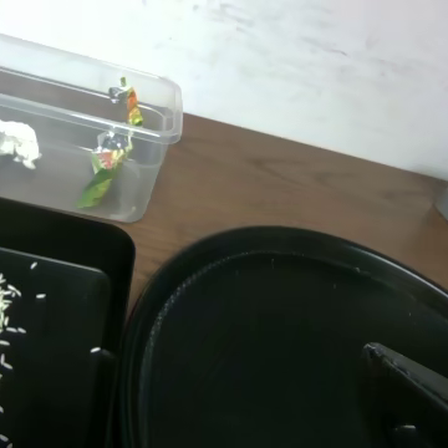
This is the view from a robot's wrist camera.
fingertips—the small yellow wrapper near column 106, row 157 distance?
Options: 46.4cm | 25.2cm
25.2cm
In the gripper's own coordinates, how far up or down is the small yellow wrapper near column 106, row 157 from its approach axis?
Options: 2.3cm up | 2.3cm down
2.3cm down
